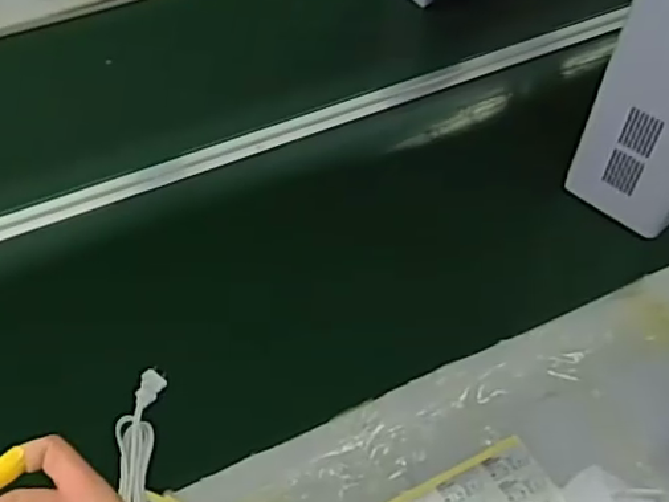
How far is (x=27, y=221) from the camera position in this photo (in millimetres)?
994

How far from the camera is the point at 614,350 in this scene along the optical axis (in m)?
0.88

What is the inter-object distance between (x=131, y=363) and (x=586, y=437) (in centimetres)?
51.7

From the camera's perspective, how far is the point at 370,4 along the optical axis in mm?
1404

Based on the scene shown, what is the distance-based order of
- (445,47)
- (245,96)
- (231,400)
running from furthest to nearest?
(245,96) → (445,47) → (231,400)

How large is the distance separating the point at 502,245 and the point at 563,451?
0.35 m

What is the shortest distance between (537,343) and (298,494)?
32.5 centimetres

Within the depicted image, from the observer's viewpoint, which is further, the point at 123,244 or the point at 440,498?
the point at 123,244

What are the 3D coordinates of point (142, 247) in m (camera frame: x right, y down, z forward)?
(-0.263, -0.005, 1.019)

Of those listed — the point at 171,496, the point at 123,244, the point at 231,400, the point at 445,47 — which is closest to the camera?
the point at 171,496

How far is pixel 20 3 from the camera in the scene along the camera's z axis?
4.141 ft

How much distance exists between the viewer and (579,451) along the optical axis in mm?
799

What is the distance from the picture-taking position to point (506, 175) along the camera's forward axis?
1.09 meters

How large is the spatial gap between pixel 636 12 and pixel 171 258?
0.66 meters

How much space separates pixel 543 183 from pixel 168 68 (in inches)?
32.38

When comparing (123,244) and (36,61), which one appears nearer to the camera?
(123,244)

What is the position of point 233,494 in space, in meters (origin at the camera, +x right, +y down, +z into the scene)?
(-0.101, 0.240, 0.759)

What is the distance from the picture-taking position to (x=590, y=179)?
40.51 inches

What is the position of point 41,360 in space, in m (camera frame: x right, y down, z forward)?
(-0.363, 0.136, 0.922)

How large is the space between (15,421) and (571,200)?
2.533ft

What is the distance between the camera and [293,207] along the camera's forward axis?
1.09 metres

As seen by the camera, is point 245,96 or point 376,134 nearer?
point 376,134

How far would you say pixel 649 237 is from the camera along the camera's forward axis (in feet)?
3.31
